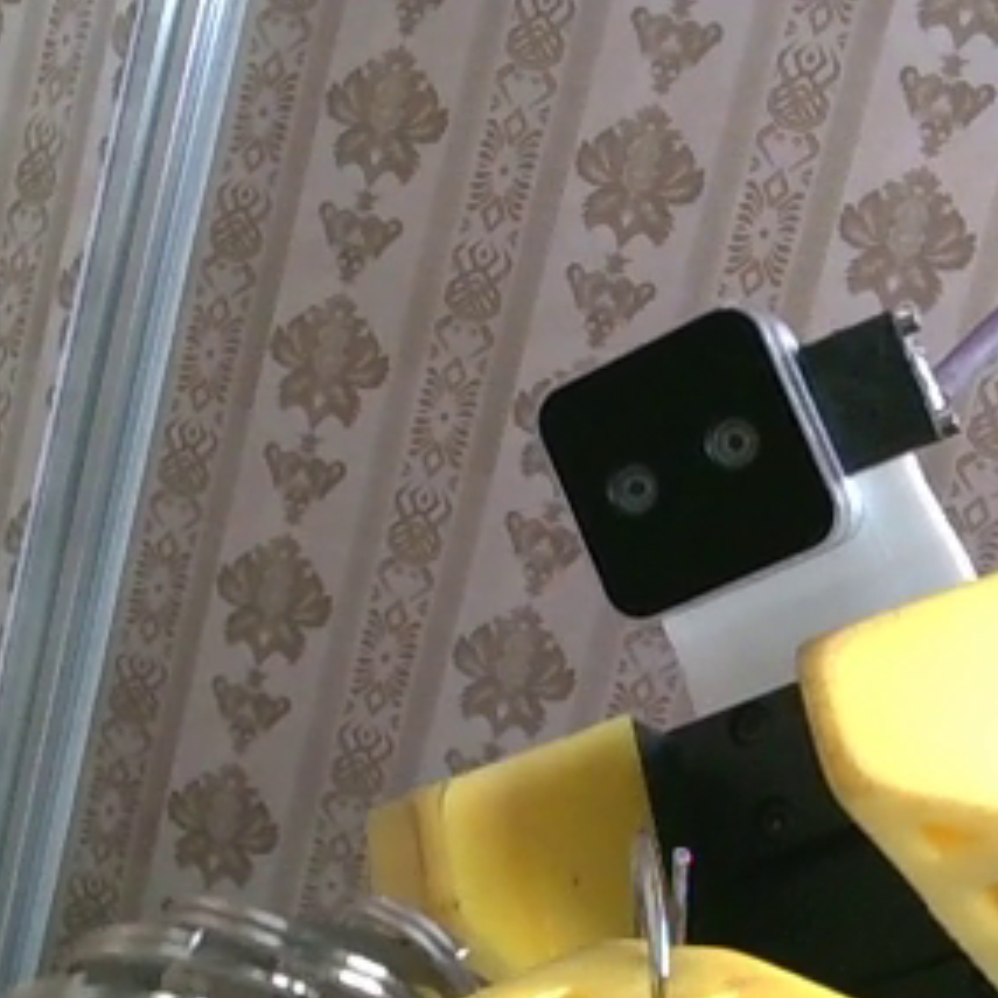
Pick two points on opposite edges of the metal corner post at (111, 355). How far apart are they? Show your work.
Real size ≈ 5.4 cm
Edge pixels: (67, 346), (170, 369)
Size in the image = √((170 − 67)² + (369 − 346)²) = 106 px
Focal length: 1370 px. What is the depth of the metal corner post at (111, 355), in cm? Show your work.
Distance = focal length × real size / size in the image = 1370 × 5.4 / 106 = 69.8 cm
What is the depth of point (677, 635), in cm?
21.6
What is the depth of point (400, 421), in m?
0.737
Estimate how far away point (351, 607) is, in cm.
74.9
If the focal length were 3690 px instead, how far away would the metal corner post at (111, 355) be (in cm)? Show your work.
Distance = focal length × real size / size in the image = 3690 × 5.4 / 106 = 188.0 cm
